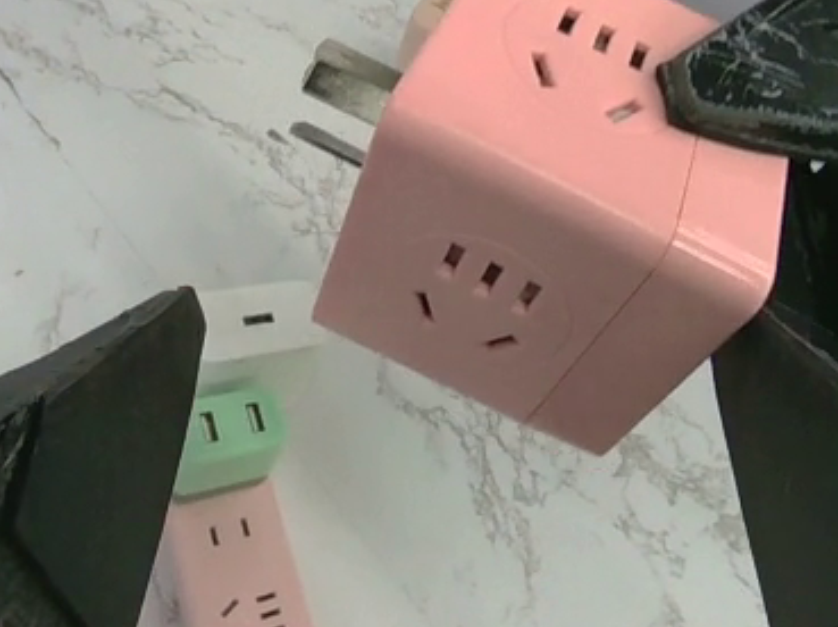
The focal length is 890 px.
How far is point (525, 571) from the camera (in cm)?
42.1
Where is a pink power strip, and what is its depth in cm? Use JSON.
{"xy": [246, 609], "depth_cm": 34.1}
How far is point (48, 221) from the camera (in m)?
0.443
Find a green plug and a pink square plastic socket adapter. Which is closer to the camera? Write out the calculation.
Green plug: pixel (235, 428), depth ≈ 33.7 cm
Pink square plastic socket adapter: pixel (548, 251), depth ≈ 12.6 cm
Depths: 12.6 < 33.7
Closer to the camera: pink square plastic socket adapter
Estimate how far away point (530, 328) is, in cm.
13.8
